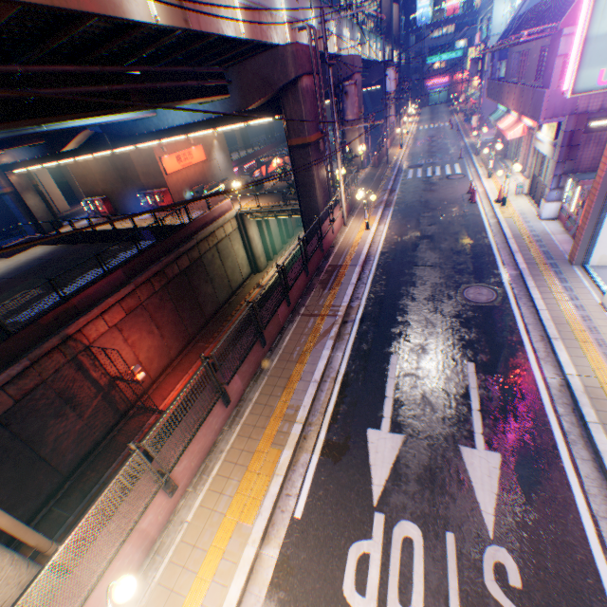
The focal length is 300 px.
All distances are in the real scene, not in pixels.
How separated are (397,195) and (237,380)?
63.6 feet

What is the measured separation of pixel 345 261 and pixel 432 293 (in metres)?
4.61

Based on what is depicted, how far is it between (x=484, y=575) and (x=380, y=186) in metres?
24.4

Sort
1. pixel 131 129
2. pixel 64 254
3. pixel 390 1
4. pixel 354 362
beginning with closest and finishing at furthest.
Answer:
1. pixel 354 362
2. pixel 131 129
3. pixel 64 254
4. pixel 390 1

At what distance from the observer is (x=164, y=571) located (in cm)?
582

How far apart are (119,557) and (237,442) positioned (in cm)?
303

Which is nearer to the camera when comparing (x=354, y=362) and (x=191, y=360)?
(x=354, y=362)

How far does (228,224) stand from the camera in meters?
25.4

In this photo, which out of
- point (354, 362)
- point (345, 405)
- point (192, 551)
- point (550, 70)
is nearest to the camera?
point (192, 551)

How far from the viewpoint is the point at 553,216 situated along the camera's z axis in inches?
570

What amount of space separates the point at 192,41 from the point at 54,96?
11.2 m

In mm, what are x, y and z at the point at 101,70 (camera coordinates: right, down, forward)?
(-6667, -7702, 10039)

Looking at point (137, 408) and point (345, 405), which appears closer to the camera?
point (345, 405)

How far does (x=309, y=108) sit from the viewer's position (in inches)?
669

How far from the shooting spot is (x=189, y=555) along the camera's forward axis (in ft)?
19.6

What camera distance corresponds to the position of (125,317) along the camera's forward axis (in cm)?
1702

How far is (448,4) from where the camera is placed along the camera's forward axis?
67.0 metres

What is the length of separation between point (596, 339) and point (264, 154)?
5596 centimetres

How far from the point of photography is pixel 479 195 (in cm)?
1953

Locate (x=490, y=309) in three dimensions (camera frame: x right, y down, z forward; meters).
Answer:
(6.49, 0.21, 10.51)

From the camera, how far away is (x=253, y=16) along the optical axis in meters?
12.8

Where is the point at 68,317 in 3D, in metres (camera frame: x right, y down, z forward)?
(-11.18, 0.65, 14.45)

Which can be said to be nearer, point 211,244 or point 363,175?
point 211,244
